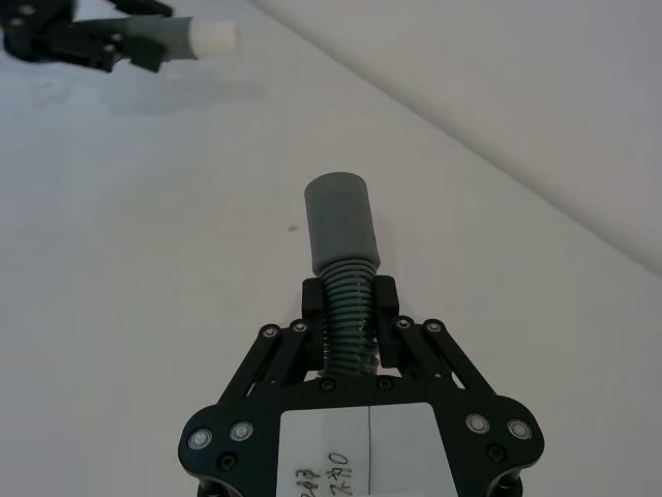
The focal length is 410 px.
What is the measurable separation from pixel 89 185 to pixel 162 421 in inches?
6.42

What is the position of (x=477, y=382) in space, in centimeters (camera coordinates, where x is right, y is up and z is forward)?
(4.5, -4.2, 12.7)

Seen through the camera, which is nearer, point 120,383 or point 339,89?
point 120,383

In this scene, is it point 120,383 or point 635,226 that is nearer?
point 120,383

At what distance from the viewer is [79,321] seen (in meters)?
0.225

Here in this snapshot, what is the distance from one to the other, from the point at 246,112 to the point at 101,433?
225 mm

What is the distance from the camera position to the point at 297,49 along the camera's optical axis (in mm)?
343

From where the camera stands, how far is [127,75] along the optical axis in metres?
0.317

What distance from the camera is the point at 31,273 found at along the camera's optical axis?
0.237m

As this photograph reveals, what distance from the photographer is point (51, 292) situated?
232 millimetres

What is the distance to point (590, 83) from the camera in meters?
0.251

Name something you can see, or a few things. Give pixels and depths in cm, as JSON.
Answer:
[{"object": "plain grey cuff", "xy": [341, 220], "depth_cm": 17.1}]

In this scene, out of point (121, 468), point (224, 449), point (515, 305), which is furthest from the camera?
point (515, 305)

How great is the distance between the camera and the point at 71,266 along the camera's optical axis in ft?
0.788

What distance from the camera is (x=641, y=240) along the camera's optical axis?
0.855 ft

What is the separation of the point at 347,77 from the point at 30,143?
23.7 cm

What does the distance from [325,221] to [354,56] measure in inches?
9.16

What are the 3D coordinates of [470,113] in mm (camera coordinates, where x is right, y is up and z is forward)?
(106, 105, 315)
